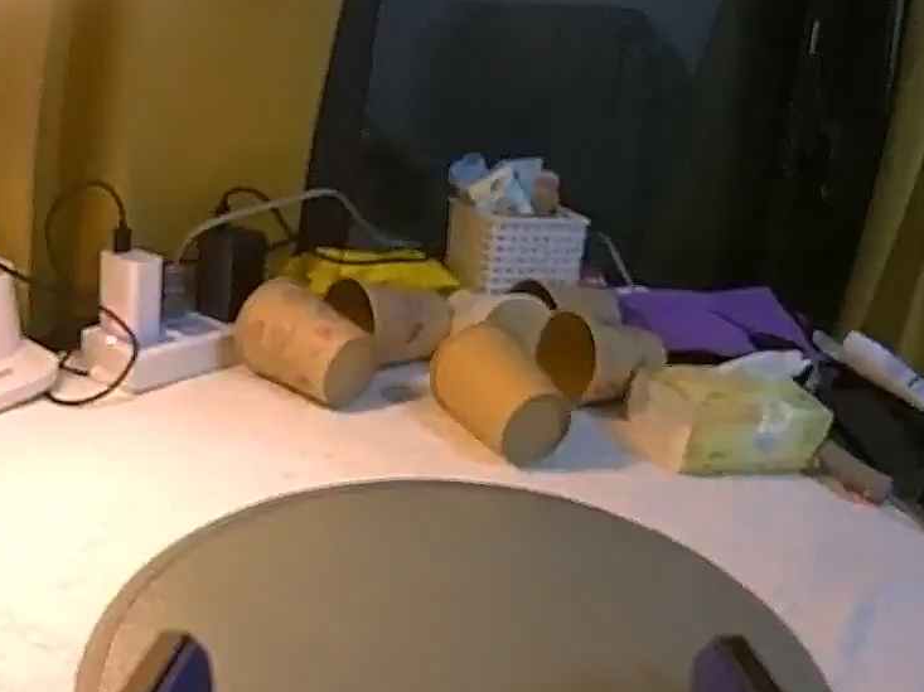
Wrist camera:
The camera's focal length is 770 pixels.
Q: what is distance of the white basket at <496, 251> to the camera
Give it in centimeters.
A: Somewhere near 62.2 cm.
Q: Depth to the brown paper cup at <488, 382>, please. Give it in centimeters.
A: Roughly 46.6 cm from the viewpoint.
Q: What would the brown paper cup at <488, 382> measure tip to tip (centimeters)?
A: Best guess, 9.7 cm.
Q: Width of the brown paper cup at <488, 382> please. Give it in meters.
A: 0.058 m
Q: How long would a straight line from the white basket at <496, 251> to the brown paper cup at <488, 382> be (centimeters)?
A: About 19.9 cm.
